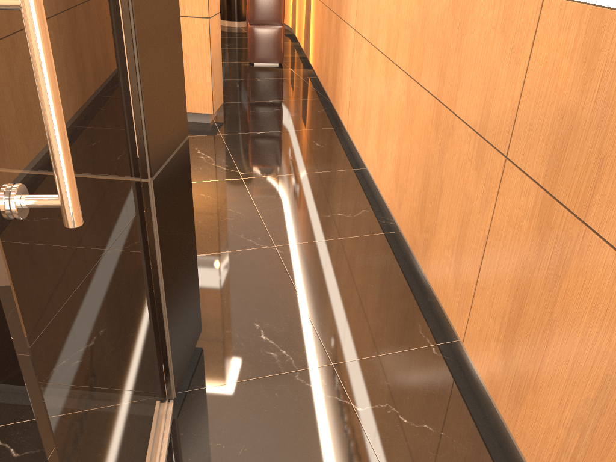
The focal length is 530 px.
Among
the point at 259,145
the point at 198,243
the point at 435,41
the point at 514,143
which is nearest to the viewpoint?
the point at 514,143

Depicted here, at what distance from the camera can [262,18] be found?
699 cm

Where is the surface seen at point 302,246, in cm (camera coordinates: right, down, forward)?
(-3, 9, 309)

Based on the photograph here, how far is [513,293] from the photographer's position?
5.92 feet

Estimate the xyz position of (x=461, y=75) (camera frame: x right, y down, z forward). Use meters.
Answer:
(0.63, -0.64, 2.20)

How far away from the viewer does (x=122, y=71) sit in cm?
133

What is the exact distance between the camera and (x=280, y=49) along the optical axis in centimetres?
720

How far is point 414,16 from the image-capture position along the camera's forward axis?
279 centimetres

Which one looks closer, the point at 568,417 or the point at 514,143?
the point at 568,417

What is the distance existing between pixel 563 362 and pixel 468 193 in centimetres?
82

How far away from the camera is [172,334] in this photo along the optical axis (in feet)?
6.15

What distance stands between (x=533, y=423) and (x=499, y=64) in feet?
3.97

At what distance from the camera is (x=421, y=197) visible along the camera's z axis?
2727mm

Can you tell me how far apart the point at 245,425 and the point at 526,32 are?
1646 mm

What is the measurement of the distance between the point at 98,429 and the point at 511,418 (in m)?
1.38

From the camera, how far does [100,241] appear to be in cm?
110

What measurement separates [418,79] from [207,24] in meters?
2.50

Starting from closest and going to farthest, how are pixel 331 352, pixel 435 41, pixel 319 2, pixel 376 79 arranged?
pixel 331 352 < pixel 435 41 < pixel 376 79 < pixel 319 2

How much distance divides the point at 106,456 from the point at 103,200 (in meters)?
0.54

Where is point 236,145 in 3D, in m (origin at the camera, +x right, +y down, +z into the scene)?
(-0.60, -0.73, 4.52)

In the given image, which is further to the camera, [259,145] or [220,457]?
[259,145]

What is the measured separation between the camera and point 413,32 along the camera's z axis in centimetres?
281

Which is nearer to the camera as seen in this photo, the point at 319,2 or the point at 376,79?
the point at 376,79
